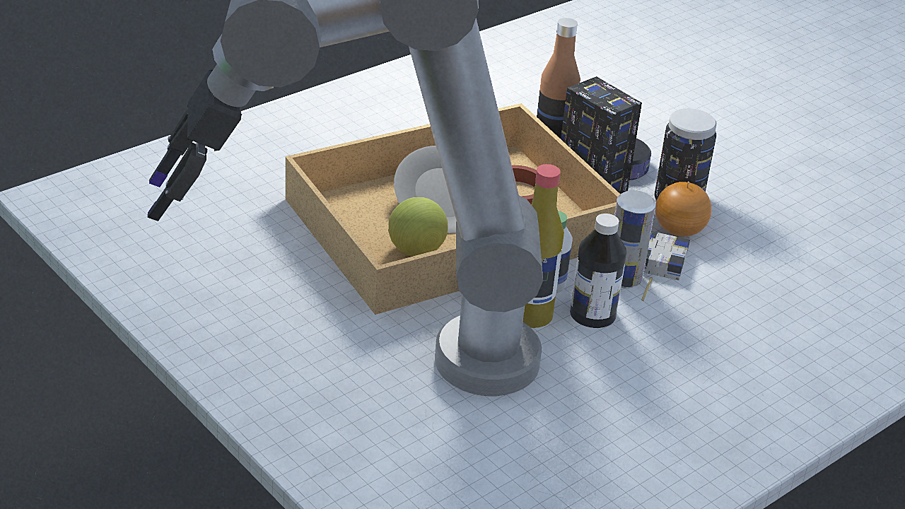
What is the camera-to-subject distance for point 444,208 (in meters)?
2.173

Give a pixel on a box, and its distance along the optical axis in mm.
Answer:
(602, 129), 2170 mm

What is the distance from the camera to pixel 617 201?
2.007m

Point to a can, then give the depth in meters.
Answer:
(635, 232), 2.009 meters

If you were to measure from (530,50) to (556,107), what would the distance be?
0.384 m

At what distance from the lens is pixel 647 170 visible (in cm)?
230.5

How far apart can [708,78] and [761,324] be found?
68.7 cm

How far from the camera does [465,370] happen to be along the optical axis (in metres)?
1.851

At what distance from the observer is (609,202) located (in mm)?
2141

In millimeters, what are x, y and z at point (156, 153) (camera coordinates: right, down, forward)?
(-453, -154, 2269)

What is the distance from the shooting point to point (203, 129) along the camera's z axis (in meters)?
1.657

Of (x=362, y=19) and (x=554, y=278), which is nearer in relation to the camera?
(x=362, y=19)

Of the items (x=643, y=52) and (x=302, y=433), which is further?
(x=643, y=52)

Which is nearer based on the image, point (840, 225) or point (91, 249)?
point (91, 249)

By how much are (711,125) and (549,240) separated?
40.1 centimetres

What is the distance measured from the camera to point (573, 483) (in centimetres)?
175.0

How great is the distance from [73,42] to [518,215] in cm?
267.9

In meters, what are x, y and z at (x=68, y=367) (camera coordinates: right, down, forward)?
(-0.785, 0.230, 3.027)

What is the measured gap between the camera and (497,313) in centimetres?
182.0
